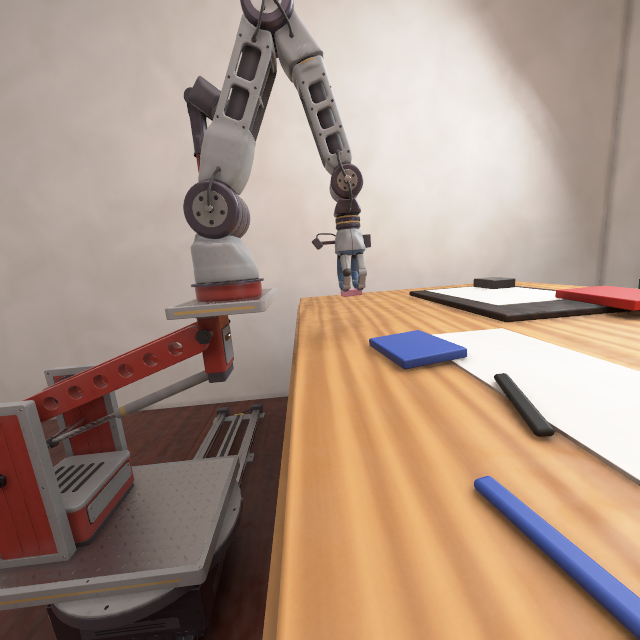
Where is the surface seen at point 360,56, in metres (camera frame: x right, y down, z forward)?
(0.242, -1.577, 1.739)

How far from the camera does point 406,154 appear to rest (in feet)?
6.09

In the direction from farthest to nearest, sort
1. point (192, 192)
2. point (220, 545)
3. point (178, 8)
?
point (178, 8), point (220, 545), point (192, 192)

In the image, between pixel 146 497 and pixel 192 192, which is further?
pixel 146 497

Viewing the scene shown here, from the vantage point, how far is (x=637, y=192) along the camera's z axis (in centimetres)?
181.1

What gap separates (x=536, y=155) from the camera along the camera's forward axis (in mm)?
1905

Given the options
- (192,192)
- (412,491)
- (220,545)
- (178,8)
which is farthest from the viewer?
(178,8)

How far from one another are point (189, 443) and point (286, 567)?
168.7 cm

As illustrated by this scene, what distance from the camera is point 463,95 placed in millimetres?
1812

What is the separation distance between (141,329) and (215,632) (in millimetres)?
1695

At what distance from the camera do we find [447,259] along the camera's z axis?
1996mm

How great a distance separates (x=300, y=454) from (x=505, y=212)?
2.27 meters

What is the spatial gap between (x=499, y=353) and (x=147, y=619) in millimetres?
990

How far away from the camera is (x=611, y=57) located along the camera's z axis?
182.3 cm

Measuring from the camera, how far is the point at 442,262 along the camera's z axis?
1998mm

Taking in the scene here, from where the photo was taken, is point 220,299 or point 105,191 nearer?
point 220,299

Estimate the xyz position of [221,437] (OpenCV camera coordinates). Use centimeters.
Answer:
(-56.0, 66.8, 165.2)

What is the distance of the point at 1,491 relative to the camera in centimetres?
64.6

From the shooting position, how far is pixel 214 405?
205.5cm

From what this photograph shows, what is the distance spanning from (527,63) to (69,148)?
2.84 meters

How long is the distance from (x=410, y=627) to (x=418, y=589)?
0.064ft

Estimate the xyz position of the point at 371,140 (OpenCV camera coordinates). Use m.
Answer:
(0.324, -1.130, 1.828)

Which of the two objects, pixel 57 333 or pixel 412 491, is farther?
pixel 57 333
